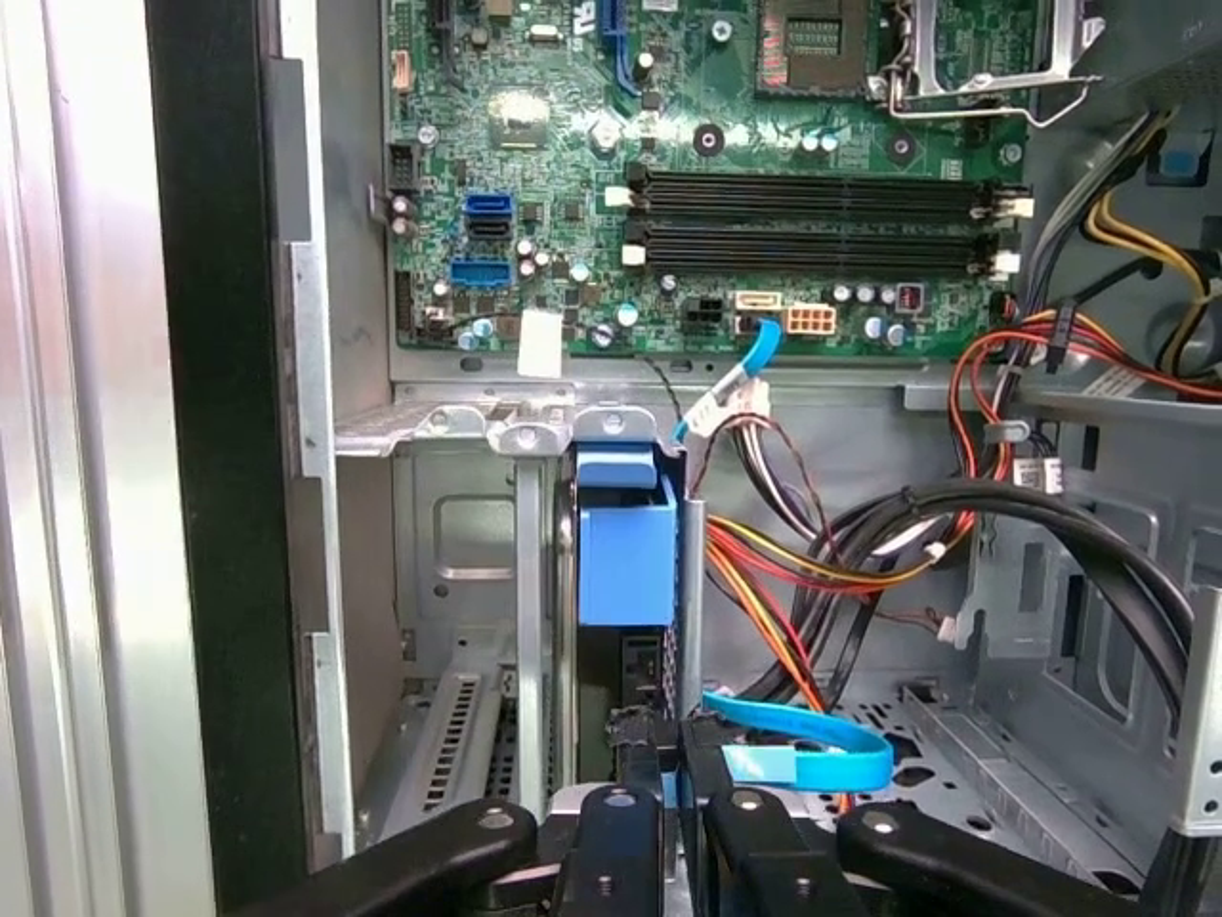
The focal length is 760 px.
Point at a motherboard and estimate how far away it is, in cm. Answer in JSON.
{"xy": [663, 172], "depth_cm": 28.4}
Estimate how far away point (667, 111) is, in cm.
28.6
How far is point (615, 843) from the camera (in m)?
0.100
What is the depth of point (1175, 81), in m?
0.253
